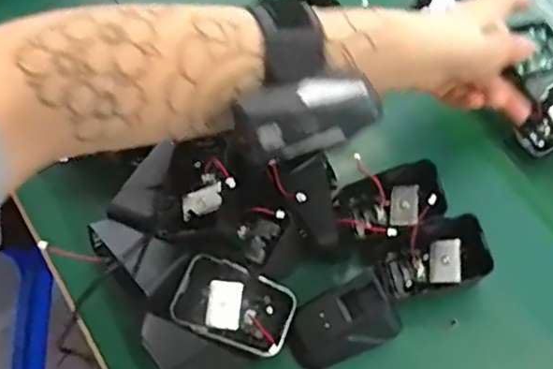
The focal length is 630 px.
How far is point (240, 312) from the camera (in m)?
0.37
